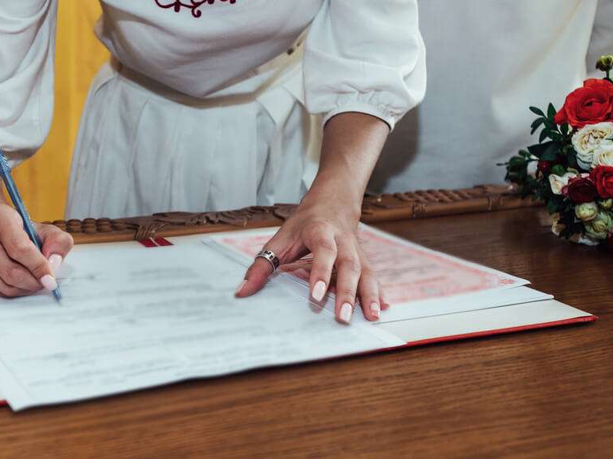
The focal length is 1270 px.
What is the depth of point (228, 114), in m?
1.252
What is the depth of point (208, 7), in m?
1.097
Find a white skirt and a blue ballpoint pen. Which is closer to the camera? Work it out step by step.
White skirt: pixel (192, 146), depth: about 125.6 cm
Blue ballpoint pen: pixel (14, 193), depth: about 90.9 cm
Depths: 90.9 < 125.6
Closer: blue ballpoint pen
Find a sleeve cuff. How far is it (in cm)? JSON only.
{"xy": [363, 108], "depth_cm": 108.6}
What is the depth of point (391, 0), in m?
1.093
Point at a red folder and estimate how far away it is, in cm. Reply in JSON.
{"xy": [403, 329], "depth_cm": 84.7}
